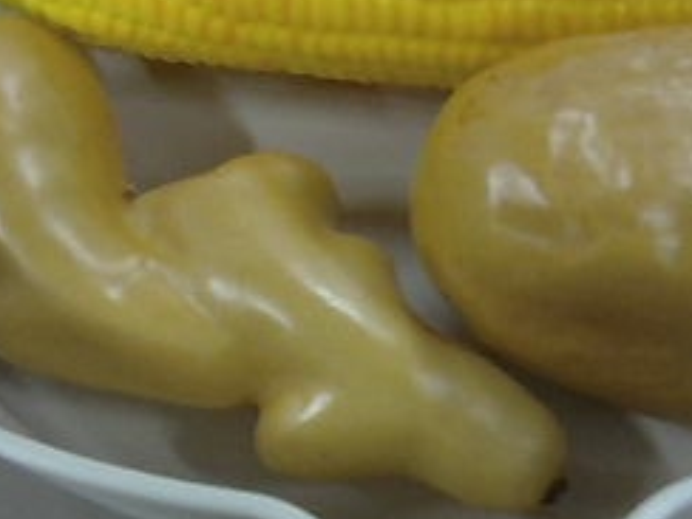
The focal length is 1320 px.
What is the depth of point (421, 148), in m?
0.209
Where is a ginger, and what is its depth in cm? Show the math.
Location: (208, 290)
Opposite edges: (167, 400), (288, 156)
Size in the image = sqrt((288 - 167)^2 + (400 - 156)^2) = 272 px
Physical size: about 4.0 cm
Distance = focal length * physical size / size in the image = 1320 * 4.0 / 272 = 19.4 cm
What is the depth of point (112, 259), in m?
0.187
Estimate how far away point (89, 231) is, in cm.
18.8
